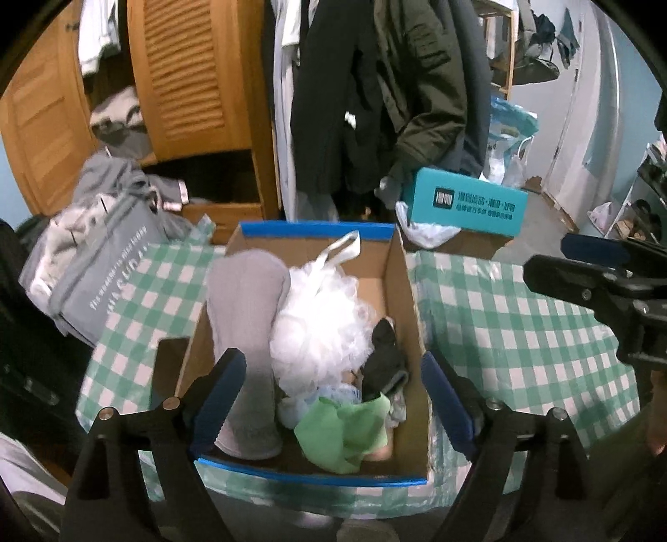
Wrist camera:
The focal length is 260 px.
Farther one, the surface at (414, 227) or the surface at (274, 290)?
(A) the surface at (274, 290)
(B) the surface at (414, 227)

(B) the surface at (414, 227)

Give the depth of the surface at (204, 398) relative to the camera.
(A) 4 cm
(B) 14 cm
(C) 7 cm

(C) 7 cm

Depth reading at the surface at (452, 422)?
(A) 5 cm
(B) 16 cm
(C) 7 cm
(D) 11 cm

(C) 7 cm

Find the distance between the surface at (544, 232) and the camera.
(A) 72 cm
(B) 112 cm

(B) 112 cm

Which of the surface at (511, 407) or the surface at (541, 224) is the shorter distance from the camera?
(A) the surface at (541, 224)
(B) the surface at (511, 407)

(B) the surface at (511, 407)

